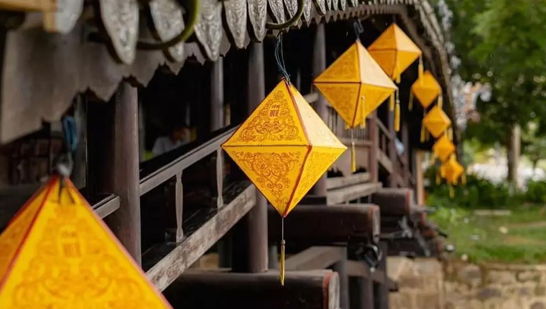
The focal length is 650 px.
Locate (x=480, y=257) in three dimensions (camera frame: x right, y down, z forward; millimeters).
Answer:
(4336, 2158, 13762)

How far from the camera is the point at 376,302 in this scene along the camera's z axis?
1003cm

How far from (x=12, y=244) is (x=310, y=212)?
3.60m

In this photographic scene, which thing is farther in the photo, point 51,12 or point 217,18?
point 217,18

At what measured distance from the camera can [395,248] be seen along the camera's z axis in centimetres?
1024

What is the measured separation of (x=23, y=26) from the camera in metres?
1.14

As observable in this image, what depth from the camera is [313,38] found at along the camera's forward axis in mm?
4906

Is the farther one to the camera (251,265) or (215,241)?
(251,265)

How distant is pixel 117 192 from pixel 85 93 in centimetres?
92

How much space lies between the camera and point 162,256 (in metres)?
2.62

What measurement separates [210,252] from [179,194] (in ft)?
27.6

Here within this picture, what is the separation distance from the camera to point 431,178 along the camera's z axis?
21131mm

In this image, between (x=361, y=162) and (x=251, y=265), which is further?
(x=361, y=162)

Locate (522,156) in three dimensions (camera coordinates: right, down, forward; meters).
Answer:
(13.17, 0.12, 34.87)

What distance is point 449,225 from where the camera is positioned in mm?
16437

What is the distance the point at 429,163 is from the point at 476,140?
136 inches

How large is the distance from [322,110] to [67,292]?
3702mm

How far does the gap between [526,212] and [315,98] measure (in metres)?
15.5

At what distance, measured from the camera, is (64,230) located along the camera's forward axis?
135 cm

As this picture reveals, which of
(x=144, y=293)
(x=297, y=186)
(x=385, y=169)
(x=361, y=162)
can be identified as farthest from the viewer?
(x=385, y=169)

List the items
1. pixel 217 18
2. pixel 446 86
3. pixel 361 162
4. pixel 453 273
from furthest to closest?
pixel 453 273 > pixel 446 86 > pixel 361 162 > pixel 217 18

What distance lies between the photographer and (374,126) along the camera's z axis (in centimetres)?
670

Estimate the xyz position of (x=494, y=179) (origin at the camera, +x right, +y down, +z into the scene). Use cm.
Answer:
(933, 104, 2778)
